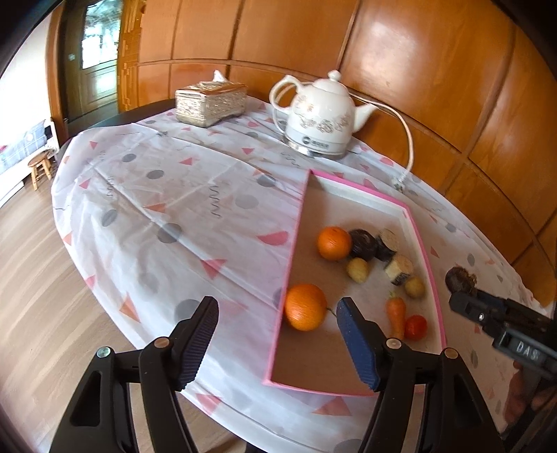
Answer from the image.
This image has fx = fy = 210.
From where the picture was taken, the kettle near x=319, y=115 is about 362 mm away.
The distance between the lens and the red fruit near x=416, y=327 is 176 mm.
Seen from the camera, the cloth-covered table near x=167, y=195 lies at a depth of 262 mm.
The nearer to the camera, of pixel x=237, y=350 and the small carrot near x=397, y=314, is pixel x=237, y=350.
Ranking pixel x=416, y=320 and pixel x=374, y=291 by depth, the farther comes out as pixel x=374, y=291.
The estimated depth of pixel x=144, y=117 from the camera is 464 mm.
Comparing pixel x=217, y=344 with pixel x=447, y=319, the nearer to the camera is pixel x=217, y=344.
